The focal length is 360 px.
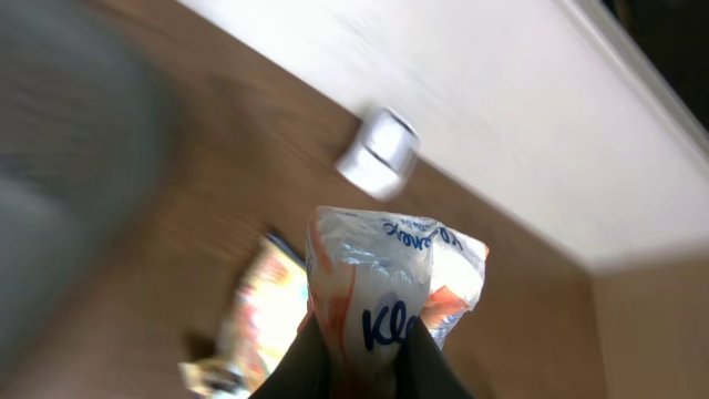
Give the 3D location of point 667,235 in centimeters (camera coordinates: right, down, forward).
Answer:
(69.4, 7.9, 79.5)

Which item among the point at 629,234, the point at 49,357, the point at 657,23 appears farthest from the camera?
the point at 629,234

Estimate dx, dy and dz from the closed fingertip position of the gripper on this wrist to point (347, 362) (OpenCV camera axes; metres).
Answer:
(-0.001, 0.000, -0.020)

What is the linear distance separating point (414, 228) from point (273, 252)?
1.358ft

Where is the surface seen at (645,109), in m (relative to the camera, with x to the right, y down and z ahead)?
(0.437, -0.138, 0.539)

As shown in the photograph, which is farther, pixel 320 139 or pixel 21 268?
pixel 320 139

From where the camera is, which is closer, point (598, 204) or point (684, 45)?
point (684, 45)

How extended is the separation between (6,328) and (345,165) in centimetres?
45.3

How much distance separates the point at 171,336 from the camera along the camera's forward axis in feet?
1.317

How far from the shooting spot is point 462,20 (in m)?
0.483

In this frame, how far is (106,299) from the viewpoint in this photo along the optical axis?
38.0 centimetres

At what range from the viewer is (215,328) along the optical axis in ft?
1.412

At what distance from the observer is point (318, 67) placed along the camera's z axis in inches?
23.60

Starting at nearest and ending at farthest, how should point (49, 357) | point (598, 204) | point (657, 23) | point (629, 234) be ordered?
point (49, 357), point (657, 23), point (598, 204), point (629, 234)

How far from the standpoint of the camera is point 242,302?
0.449 m

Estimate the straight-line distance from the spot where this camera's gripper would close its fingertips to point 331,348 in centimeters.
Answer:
2.0

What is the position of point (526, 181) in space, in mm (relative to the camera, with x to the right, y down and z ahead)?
(350, -39, 739)

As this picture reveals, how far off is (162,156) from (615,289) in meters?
1.115

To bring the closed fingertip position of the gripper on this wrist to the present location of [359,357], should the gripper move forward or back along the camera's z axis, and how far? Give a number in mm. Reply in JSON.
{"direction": "back", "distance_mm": 21}

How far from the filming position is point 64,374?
34.3 centimetres

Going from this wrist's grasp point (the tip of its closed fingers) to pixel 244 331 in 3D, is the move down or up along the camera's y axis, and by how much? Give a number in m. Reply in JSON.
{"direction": "down", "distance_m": 0.115}

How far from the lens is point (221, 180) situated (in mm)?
493

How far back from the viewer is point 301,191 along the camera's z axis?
1.840ft

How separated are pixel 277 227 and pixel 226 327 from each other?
14.8cm

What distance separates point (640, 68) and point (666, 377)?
0.722 metres

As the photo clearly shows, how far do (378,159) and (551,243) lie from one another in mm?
608

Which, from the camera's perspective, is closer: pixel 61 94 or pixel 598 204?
pixel 61 94
